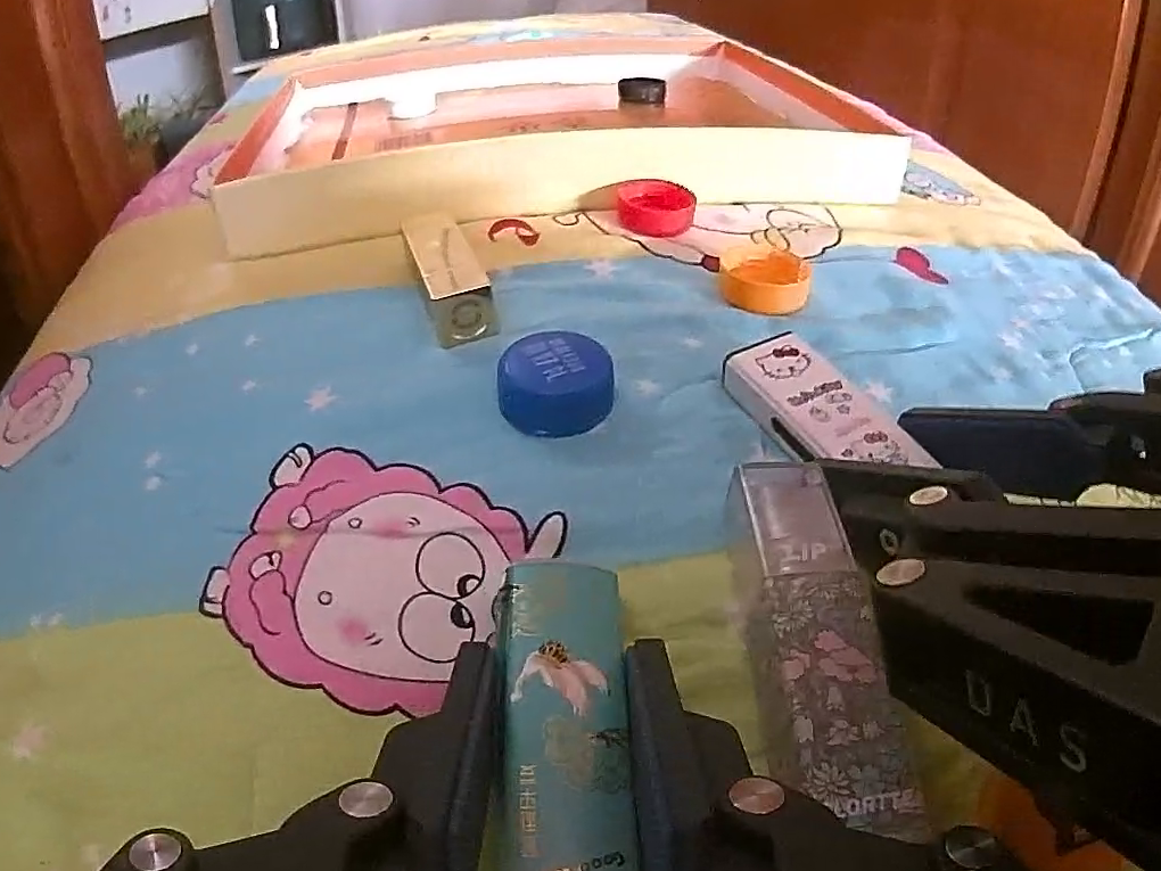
gripper aperture needed for the blue cap @ (557, 388), in inches? Just the number.
1.1

Estimate the camera's range to the red cap @ (651, 208). (Unit: inches) Just the number.
9.6

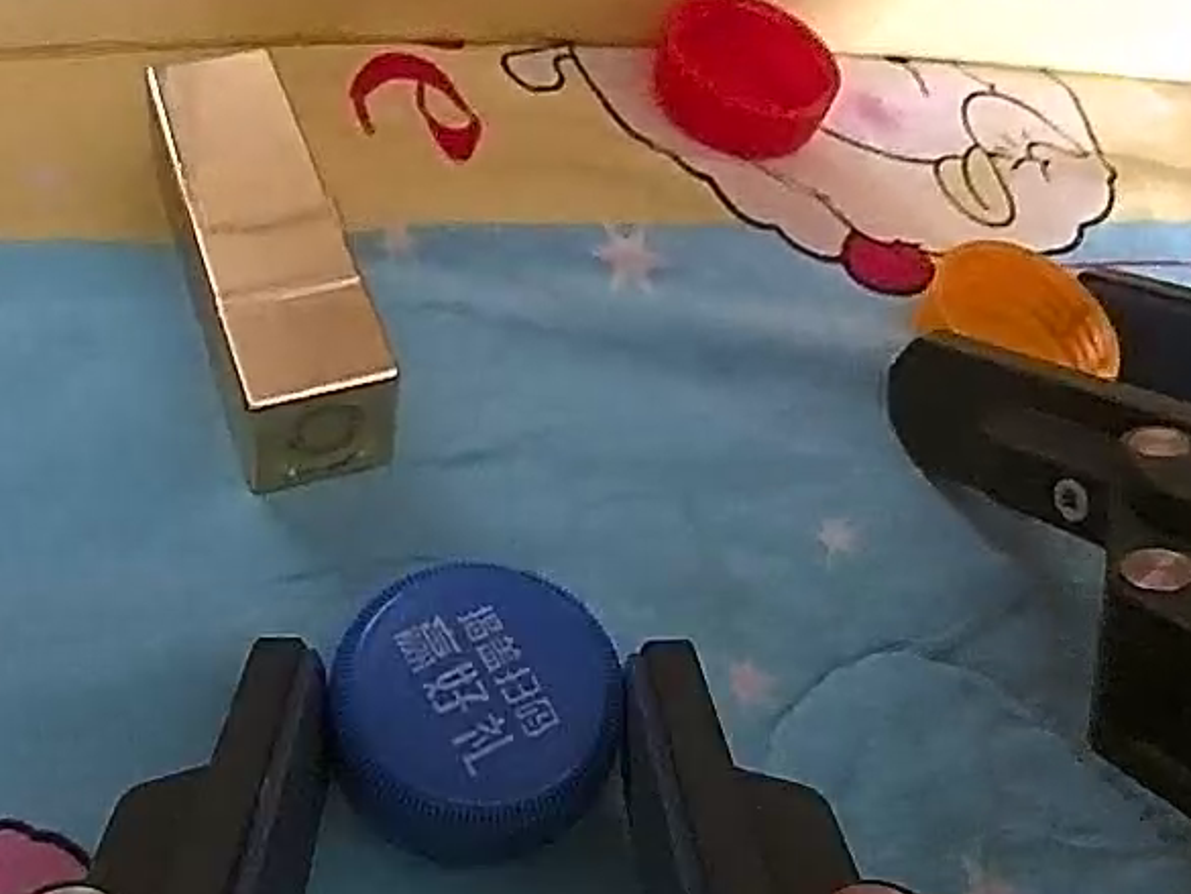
gripper aperture needed for the gold bar @ (306, 367), in inches? Just the number.
0.8

Estimate the camera's range to the gold bar @ (306, 367). (Unit: inches) Just the number.
5.5

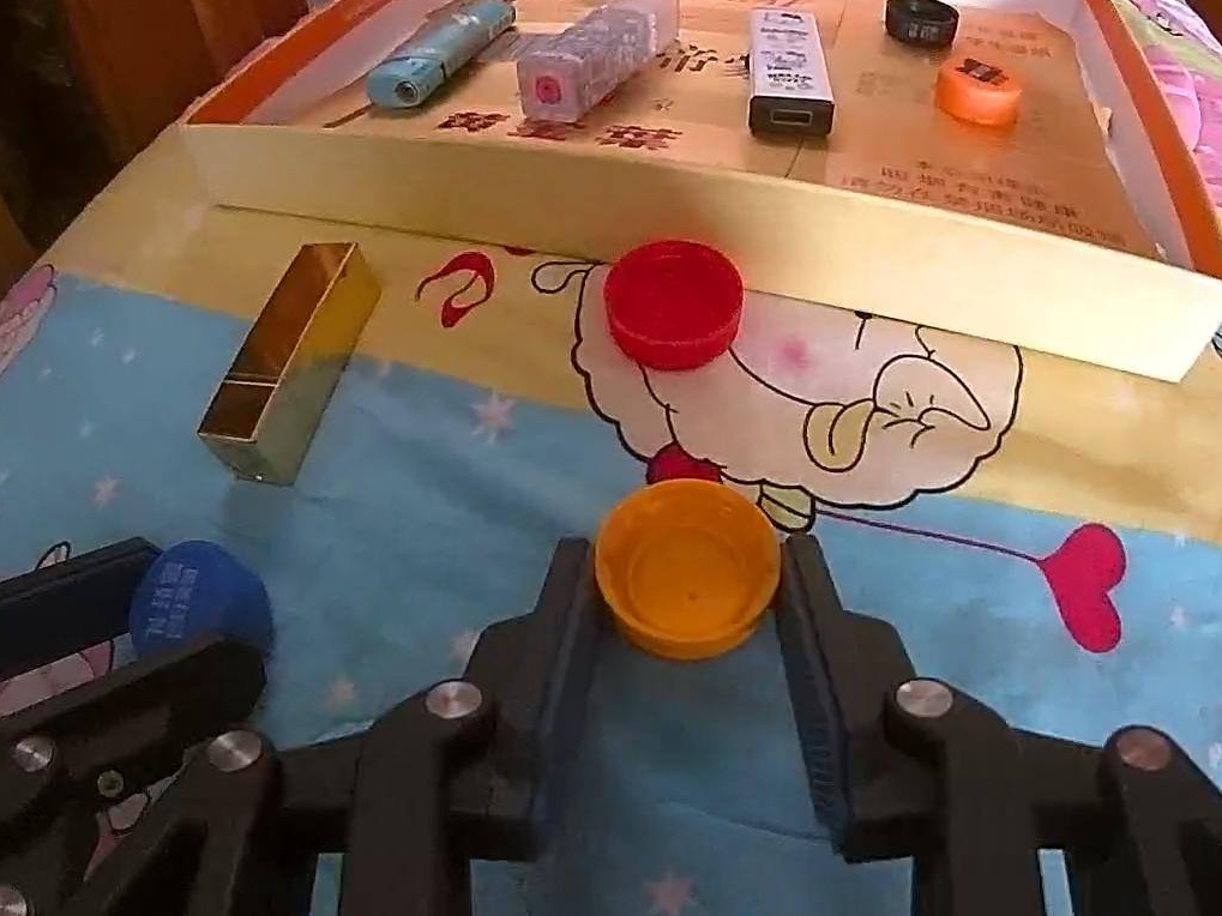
gripper aperture needed for the red cap @ (675, 296), in inches? Just the number.
1.2

Estimate the camera's range to the orange lid @ (688, 556). (Unit: inches) Just the number.
4.8

